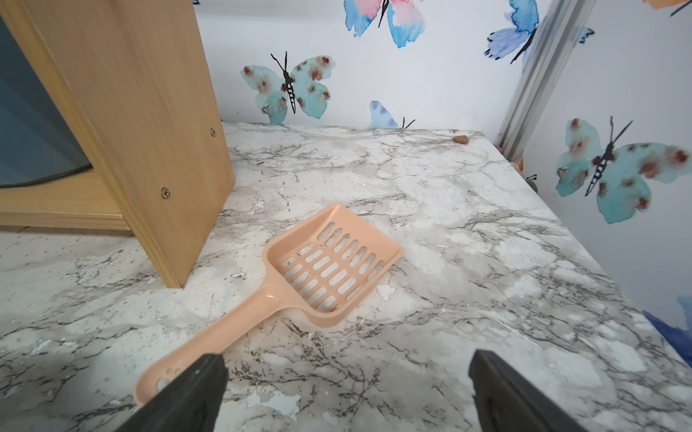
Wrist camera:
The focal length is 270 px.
estimated depth of point column 203, row 143 (centimeters) = 24.5
point column 454, row 115 minus point column 551, row 151 depth (centimeters) = 6.7
farther item, point column 183, row 37 vs point column 244, row 55 = point column 244, row 55
